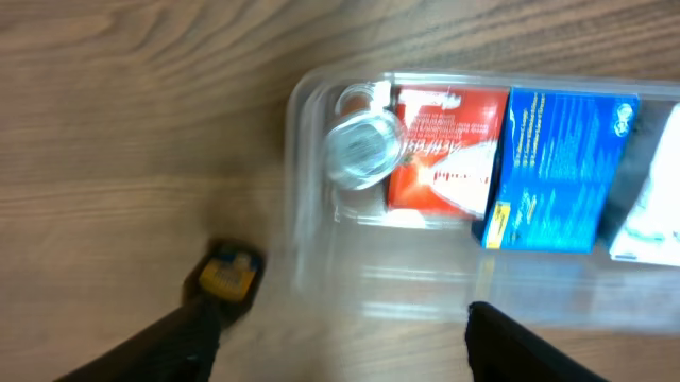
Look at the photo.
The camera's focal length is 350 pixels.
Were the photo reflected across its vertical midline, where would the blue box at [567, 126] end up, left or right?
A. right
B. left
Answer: B. left
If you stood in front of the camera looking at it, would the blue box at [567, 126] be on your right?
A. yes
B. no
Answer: B. no
